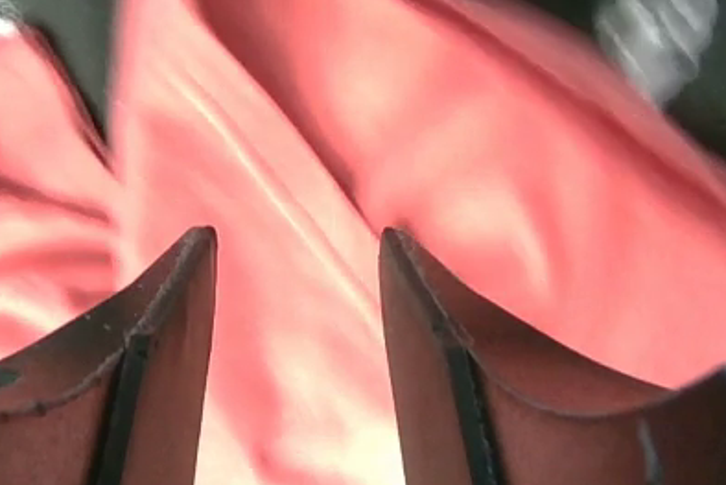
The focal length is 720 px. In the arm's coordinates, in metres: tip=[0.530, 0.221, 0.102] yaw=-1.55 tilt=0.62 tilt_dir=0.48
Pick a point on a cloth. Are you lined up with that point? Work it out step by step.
Cloth: pixel (316, 96)
Going straight down, the gripper lands at: (376, 135)
Gap right in the image ≈ -0.019 m
Gap up in the image ≈ 0.011 m
Image right, in the arm's axes = (cos(yaw), sin(yaw)) = (cos(-1.55), sin(-1.55)) = (0.021, -1.000)
Image up, in the arm's axes = (-sin(yaw), cos(yaw)) = (1.000, 0.021)
Move = gap right * image right + gap up * image up = -0.019 * (0.021, -1.000) + 0.011 * (1.000, 0.021) = (0.011, 0.019) m
New position = tip + move = (0.530, 0.221) + (0.011, 0.019) = (0.541, 0.240) m
Distance to move = sqrt(0.011^2 + 0.019^2) = 0.022 m
Lined up (within 0.02 m)? 0.022 >= 0.02, so no
